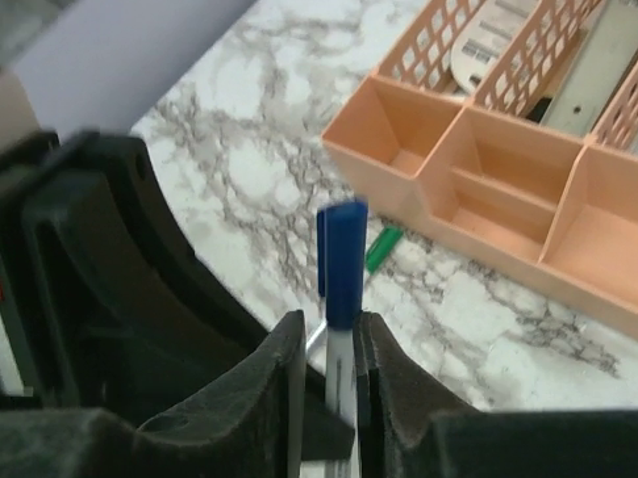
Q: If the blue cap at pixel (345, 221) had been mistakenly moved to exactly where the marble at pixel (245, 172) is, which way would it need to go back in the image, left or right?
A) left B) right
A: B
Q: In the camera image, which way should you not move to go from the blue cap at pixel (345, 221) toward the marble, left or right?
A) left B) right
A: B
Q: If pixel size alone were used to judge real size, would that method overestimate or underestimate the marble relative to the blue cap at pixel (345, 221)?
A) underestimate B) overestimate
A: A
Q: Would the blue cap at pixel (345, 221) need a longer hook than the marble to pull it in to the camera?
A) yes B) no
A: B
